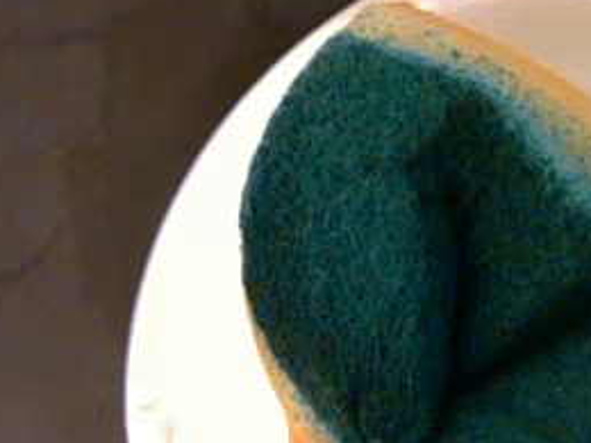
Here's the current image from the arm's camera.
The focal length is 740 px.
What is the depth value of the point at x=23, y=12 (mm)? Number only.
153
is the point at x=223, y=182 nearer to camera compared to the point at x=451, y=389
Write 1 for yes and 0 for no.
0
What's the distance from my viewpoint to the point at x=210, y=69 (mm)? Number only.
159
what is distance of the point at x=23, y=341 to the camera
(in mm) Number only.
168
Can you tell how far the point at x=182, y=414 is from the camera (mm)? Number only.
174
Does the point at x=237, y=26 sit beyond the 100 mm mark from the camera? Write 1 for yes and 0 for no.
1
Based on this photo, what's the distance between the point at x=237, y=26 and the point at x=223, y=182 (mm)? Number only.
33
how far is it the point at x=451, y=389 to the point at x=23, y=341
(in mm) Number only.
109
